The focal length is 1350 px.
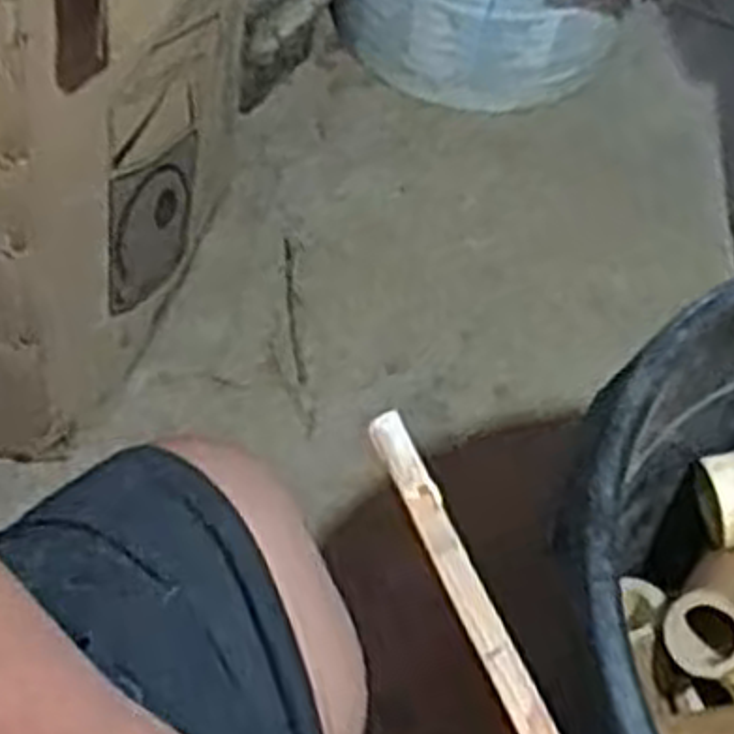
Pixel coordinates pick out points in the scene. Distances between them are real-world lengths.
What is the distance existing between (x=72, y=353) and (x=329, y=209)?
45.4cm

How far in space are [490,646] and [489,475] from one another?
3.570ft

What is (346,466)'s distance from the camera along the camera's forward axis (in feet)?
4.178

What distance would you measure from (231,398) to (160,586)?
2.251 feet

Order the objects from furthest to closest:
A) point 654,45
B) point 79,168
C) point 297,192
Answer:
point 654,45 → point 297,192 → point 79,168

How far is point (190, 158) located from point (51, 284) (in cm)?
18.7

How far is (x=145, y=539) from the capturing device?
65.3 cm

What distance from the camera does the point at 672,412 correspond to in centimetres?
78.1

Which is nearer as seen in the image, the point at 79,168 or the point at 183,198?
the point at 79,168

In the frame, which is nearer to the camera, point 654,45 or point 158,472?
point 158,472

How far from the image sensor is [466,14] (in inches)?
58.93

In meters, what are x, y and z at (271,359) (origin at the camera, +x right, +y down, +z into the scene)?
(-0.096, -0.008, 1.346)

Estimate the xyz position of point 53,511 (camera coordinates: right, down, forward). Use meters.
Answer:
(-0.159, 0.073, 0.679)

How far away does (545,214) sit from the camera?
149.2 centimetres

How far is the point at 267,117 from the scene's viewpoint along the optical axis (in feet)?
5.095

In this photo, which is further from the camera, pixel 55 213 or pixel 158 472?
pixel 55 213

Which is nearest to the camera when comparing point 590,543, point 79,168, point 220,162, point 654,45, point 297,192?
point 590,543

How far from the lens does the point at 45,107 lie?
907mm

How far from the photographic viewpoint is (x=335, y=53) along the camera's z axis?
5.396 ft

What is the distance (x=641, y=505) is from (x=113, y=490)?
0.343 metres

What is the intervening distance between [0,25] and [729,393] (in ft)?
1.665

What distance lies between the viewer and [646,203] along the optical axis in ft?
4.773

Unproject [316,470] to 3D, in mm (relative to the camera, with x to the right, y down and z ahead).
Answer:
(-49, 96, 1270)
